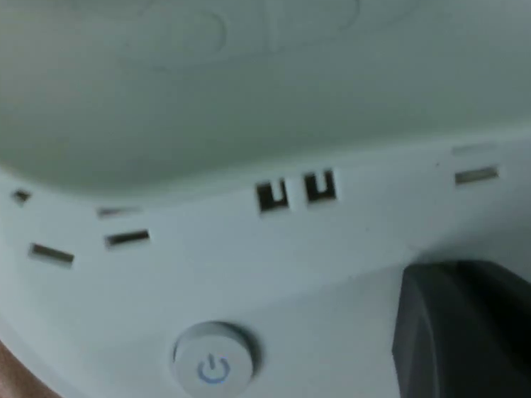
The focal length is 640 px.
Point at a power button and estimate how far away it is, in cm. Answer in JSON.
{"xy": [213, 369], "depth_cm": 12.4}
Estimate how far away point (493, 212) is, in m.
0.118
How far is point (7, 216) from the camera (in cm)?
11.6
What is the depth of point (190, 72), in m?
0.108
